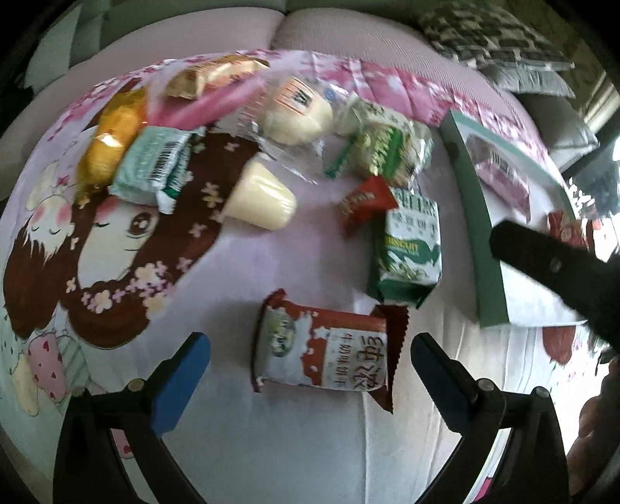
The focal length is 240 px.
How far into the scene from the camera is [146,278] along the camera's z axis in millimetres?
127

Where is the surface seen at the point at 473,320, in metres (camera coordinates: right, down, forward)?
(0.124, 0.040, 0.146)

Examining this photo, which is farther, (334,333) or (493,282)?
(493,282)

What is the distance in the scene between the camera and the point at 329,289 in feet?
0.460

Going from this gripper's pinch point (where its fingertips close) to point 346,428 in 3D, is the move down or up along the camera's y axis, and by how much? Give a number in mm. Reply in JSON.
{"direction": "down", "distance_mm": 61}

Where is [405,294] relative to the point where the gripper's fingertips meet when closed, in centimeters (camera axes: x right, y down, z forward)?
(5.7, -1.8, 0.2)

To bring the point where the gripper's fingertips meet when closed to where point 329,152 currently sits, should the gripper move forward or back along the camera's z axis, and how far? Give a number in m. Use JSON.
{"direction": "forward", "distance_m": 0.028}

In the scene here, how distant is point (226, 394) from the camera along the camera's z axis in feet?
0.377

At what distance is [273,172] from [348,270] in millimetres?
87

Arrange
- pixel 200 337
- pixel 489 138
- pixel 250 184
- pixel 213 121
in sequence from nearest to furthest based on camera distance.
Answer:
pixel 200 337 < pixel 250 184 < pixel 213 121 < pixel 489 138

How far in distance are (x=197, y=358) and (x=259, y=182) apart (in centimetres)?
9.4

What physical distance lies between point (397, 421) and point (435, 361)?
0.233ft

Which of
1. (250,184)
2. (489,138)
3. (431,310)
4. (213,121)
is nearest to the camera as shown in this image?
(250,184)

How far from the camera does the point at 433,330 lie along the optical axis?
140 millimetres

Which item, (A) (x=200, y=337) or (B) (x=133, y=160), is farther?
(B) (x=133, y=160)

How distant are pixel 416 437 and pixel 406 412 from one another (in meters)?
0.023

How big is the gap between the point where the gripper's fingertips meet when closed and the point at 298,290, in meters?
0.023

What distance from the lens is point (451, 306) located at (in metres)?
0.147

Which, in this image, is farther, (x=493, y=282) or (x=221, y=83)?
(x=221, y=83)

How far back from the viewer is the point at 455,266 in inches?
6.20

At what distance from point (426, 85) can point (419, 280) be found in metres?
0.330

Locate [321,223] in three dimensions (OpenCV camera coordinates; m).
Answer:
(0.008, -0.028, 0.153)

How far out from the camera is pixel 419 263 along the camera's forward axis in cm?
12.6

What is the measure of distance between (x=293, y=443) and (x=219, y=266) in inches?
4.52

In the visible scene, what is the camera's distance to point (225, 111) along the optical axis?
17.7 cm

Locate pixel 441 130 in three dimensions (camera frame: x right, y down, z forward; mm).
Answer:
(151, -157, 209)

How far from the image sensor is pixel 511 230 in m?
0.070
